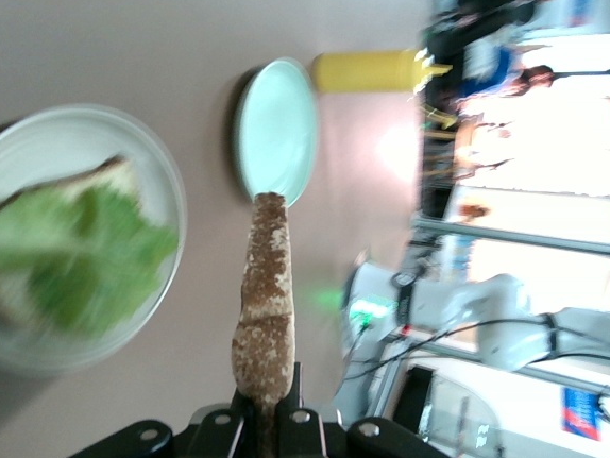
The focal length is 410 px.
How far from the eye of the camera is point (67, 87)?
318mm

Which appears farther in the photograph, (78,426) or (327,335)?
(327,335)

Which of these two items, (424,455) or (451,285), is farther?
(451,285)

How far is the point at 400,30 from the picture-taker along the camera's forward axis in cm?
117.6

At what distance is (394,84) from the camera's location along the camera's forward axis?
0.643 metres

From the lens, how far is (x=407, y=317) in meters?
1.014

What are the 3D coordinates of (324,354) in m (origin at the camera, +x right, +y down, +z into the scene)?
(0.045, 0.290, 0.949)

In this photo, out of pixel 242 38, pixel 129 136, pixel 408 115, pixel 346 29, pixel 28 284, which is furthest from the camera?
pixel 408 115

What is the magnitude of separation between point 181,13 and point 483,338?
0.861 meters

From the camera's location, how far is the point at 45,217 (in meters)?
0.298

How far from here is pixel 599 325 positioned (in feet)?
2.862

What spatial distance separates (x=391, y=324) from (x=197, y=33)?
2.711 feet

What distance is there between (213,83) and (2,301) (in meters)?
0.310

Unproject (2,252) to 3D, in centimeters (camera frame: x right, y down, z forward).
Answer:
(-20.7, 1.6, 27.6)

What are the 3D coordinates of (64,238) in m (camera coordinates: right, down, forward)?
(-0.185, 0.007, 0.311)

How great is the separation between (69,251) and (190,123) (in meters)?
0.197

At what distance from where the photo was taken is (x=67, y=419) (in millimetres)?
352

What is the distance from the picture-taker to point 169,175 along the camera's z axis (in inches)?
15.58

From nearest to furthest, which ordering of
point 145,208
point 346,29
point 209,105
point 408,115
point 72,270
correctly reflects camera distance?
point 72,270 → point 145,208 → point 209,105 → point 346,29 → point 408,115

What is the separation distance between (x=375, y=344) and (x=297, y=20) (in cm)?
99.7

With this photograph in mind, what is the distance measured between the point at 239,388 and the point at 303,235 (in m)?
0.628

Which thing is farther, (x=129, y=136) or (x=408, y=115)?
(x=408, y=115)

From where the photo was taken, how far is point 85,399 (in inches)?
14.46
